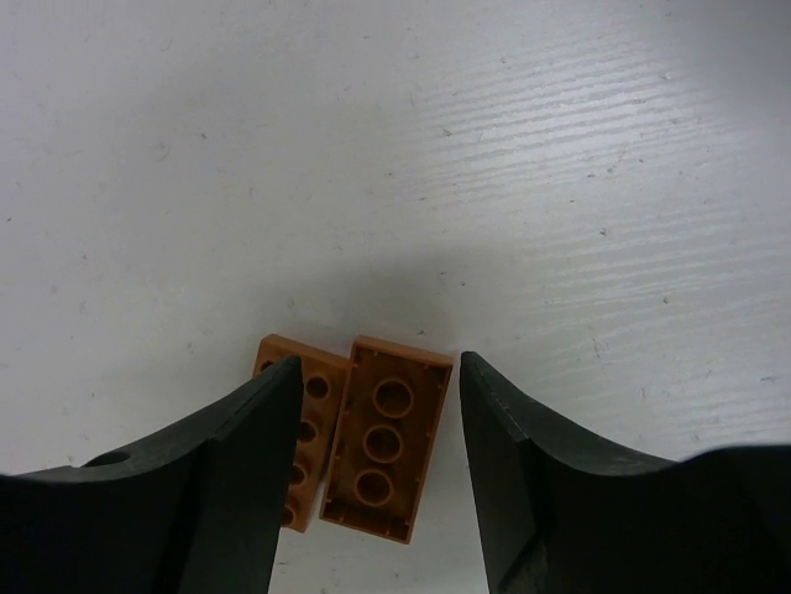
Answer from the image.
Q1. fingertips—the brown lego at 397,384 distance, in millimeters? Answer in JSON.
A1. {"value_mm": 9}

